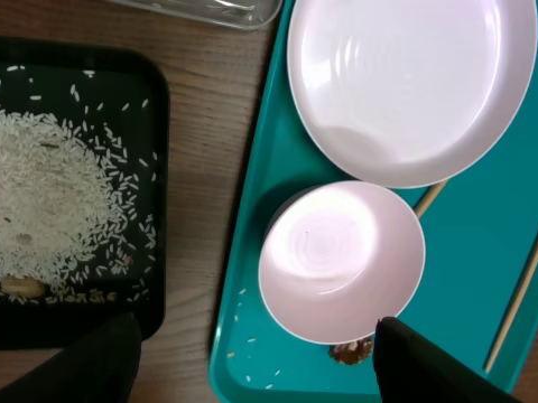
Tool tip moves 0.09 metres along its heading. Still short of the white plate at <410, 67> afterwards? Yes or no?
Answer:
Yes.
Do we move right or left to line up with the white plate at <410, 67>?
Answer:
Right, I think.
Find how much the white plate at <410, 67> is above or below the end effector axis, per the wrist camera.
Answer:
You need 0.044 metres up.
